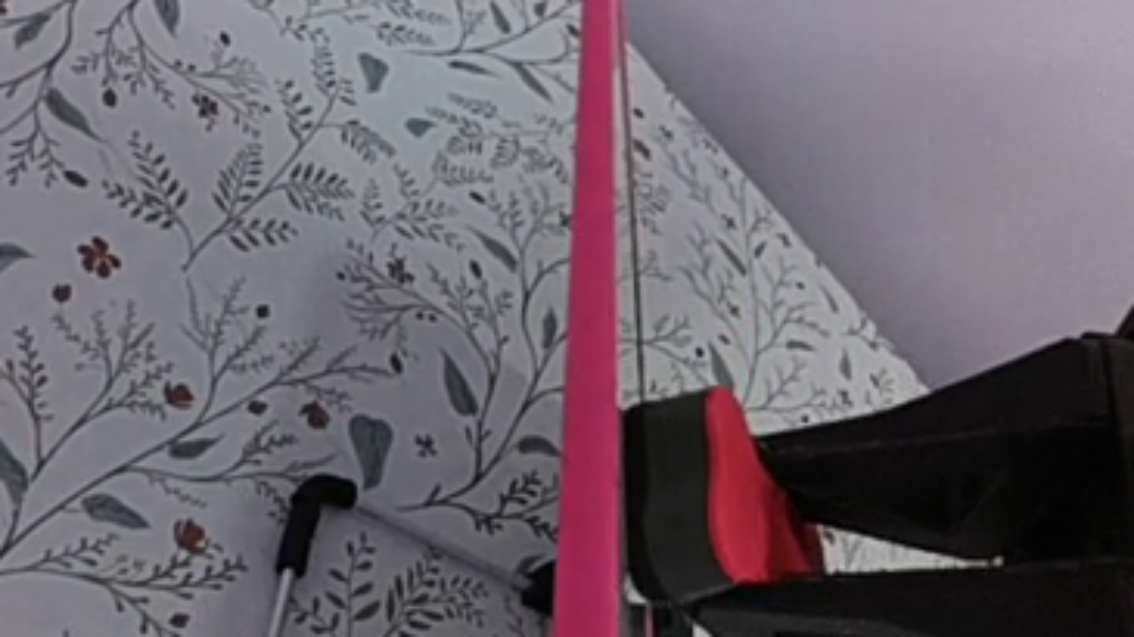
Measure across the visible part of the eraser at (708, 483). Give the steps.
True size ~ 3.5 cm
Endpoints: (689, 395), (731, 587)
Apparent size = sqrt((731 - 689)**2 + (587 - 395)**2) = 197 px
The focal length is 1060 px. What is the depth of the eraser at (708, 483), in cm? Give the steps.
Depth = focal length * true size / apparent size = 1060 * 3.5 / 197 = 18.8 cm
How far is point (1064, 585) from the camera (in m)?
0.162
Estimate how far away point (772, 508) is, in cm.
19.8
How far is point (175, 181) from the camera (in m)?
0.410
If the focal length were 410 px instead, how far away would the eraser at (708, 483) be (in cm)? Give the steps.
Depth = focal length * true size / apparent size = 410 * 3.5 / 197 = 7.3 cm
